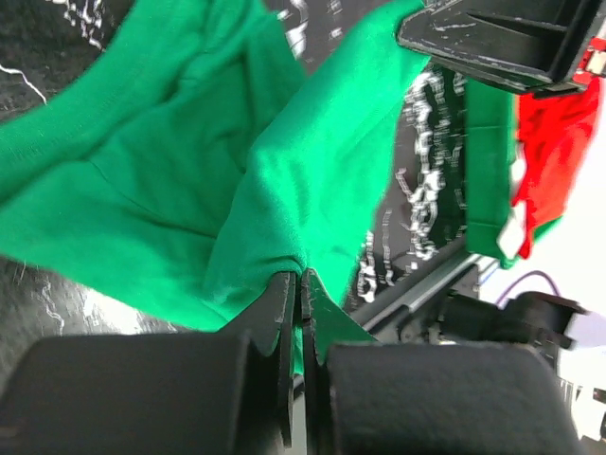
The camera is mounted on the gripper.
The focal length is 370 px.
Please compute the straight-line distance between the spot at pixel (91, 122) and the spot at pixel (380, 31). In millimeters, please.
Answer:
159
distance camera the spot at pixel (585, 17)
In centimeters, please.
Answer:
17.2
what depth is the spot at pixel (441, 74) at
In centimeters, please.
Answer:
41.7
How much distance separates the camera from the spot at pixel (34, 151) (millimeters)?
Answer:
176
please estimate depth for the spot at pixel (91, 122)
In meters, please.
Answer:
0.192
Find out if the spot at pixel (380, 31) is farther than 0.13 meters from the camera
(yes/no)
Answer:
yes
